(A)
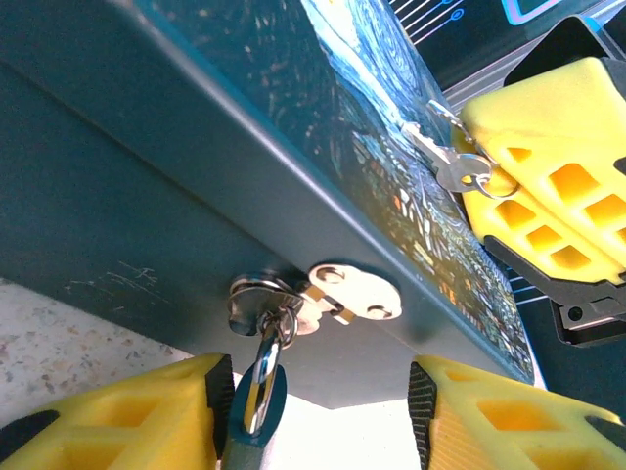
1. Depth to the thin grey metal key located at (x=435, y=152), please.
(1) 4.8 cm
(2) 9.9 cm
2
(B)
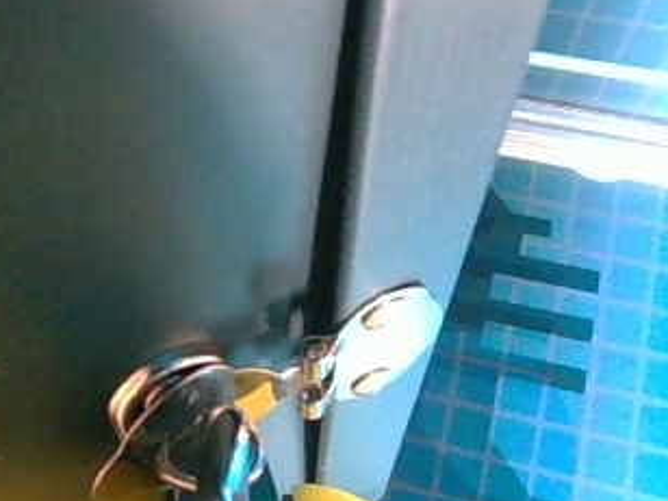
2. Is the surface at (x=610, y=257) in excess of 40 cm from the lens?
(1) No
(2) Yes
2
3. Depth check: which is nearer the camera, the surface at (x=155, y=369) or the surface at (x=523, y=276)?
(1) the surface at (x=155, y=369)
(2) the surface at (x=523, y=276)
1
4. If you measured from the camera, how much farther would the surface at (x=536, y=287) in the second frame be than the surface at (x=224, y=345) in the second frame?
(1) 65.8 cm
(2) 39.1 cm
1
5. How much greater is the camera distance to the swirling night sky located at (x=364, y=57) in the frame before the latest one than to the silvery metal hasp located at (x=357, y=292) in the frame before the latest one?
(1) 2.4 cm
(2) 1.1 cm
1
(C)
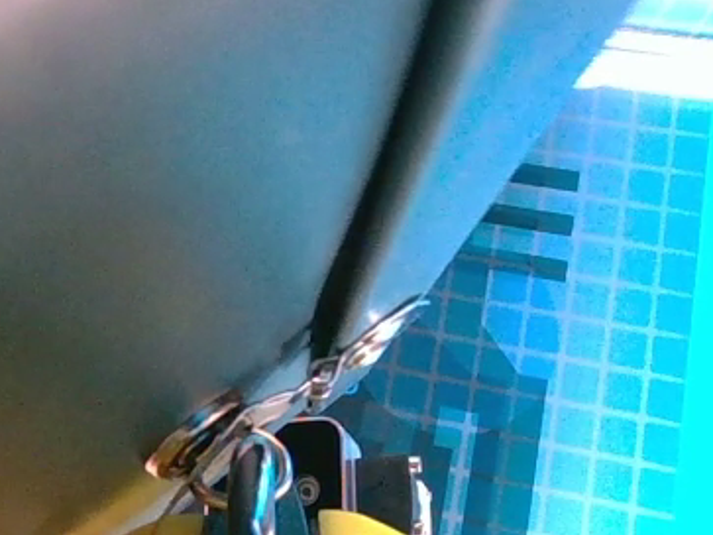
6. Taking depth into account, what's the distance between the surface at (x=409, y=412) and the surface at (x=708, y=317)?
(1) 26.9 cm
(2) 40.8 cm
1
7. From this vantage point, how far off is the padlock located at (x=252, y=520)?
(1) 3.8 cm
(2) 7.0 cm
2
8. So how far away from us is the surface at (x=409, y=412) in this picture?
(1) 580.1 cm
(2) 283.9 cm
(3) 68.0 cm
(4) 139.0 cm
3
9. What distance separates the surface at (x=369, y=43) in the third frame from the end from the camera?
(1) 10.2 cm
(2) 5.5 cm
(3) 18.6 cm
1
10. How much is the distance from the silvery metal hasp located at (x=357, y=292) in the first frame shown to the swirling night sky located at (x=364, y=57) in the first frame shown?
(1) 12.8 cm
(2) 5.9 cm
2
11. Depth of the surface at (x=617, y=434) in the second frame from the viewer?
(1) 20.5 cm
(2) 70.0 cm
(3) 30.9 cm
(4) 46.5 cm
2
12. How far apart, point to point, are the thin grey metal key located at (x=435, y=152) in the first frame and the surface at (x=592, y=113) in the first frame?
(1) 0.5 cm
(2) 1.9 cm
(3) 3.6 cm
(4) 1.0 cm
3
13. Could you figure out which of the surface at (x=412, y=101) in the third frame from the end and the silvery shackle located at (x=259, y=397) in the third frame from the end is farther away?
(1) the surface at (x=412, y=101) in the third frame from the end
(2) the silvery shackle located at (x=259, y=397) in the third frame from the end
1
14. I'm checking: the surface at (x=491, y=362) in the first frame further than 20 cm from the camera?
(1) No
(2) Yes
1
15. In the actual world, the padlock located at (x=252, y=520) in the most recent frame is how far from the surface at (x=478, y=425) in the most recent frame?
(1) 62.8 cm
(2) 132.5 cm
1
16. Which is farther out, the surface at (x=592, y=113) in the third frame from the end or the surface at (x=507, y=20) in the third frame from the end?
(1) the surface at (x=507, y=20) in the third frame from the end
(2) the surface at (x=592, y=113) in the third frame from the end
1
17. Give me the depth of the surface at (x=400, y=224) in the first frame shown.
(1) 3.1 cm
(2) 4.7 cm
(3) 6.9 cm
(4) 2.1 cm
3
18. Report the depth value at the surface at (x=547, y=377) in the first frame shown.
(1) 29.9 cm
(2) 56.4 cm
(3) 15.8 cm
2
